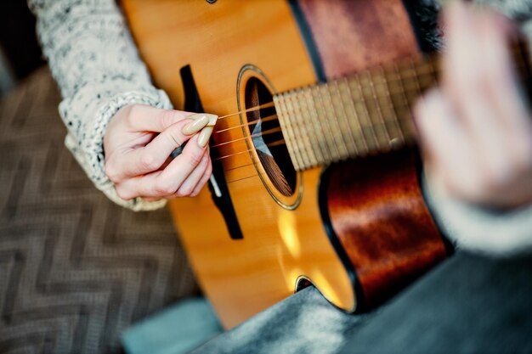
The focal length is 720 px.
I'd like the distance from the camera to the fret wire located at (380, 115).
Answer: approximately 49.4cm
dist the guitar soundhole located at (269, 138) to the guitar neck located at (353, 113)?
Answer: approximately 11.0cm
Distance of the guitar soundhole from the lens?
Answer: approximately 59.7cm
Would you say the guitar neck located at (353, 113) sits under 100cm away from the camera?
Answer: yes
